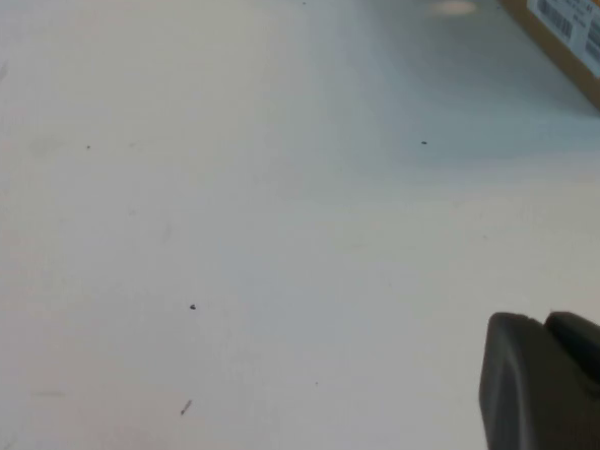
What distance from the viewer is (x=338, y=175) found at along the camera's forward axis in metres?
0.352

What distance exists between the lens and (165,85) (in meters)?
0.440

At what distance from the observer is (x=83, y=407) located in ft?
0.832

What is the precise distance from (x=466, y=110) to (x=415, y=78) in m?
0.049

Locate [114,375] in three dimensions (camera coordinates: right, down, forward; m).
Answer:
(-0.080, 0.064, 0.264)

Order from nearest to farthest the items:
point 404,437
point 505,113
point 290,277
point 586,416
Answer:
point 586,416 → point 404,437 → point 290,277 → point 505,113

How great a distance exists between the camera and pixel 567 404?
0.077 m

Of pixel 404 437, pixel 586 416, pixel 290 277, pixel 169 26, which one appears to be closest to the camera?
pixel 586 416

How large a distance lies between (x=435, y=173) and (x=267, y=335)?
140 millimetres

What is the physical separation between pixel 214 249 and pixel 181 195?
0.051 metres

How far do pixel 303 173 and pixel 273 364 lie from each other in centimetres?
13.0

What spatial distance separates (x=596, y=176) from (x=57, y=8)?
46.0cm

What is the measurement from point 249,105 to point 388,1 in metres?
0.178

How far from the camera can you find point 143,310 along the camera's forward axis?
0.948 ft

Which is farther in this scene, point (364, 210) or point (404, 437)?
point (364, 210)

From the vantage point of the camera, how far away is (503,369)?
101 mm

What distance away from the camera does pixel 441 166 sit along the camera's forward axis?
1.148 ft

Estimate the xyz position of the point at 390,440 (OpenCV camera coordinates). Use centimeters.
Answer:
(3.4, 8.1, 23.2)

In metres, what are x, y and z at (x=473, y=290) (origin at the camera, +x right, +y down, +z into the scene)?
(0.079, 0.030, 0.283)

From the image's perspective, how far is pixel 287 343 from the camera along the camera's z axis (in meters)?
0.268

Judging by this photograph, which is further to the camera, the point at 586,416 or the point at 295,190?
the point at 295,190

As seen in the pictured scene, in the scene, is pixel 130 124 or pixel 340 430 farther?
pixel 130 124

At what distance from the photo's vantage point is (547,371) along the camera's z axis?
0.282 ft
